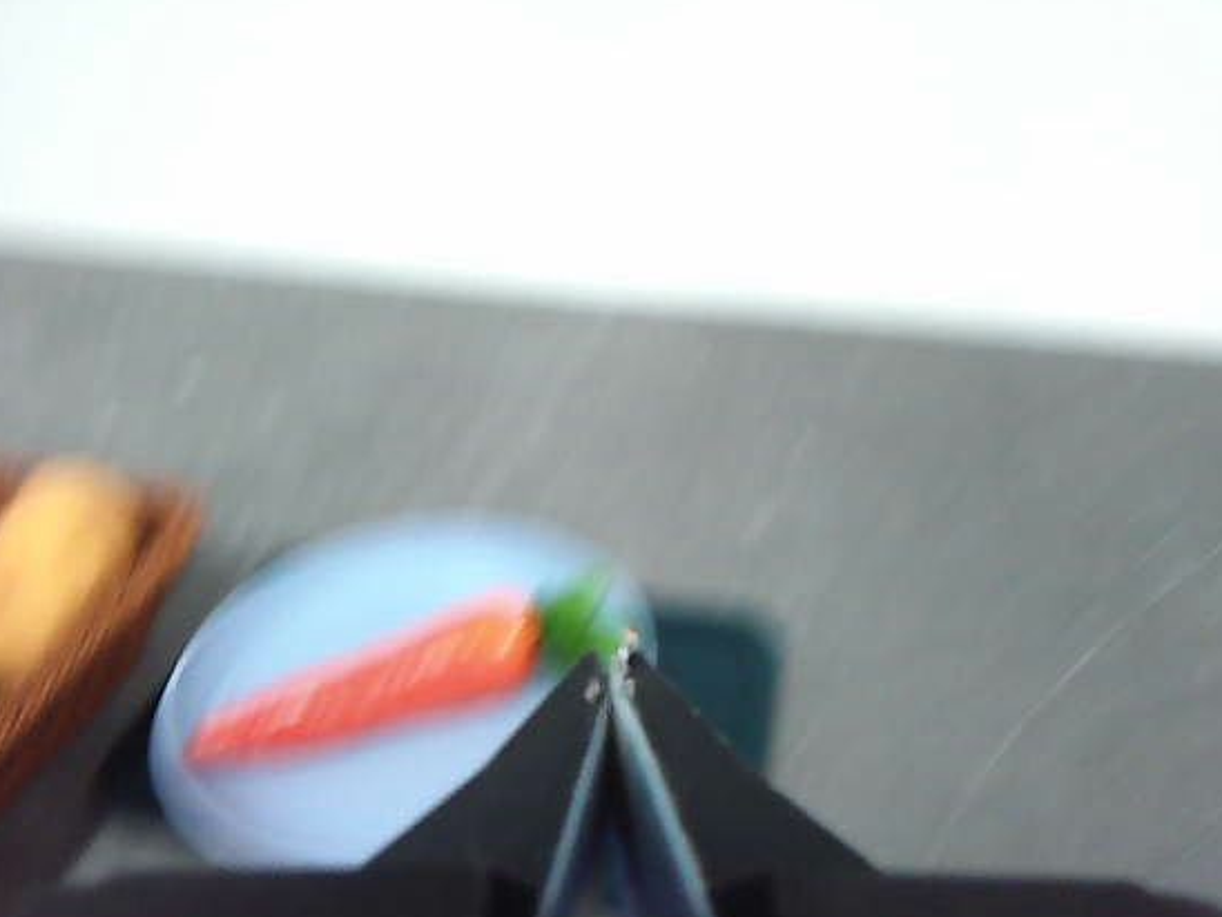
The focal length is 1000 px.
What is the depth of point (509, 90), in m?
0.754
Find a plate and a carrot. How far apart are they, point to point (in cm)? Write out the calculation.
Plate: at (328, 623), depth ≈ 48.0 cm
Carrot: at (373, 674), depth ≈ 41.9 cm
Gap in the image plane ≈ 3.8 cm
Depth gap = 48.0 − 41.9 = 6.1 cm
Straight-line distance = √(gap in the image plane² + depth gap²) = √(3.8² + 6.1²) = 7.2 cm
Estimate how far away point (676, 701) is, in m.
0.112
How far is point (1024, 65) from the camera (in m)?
0.672
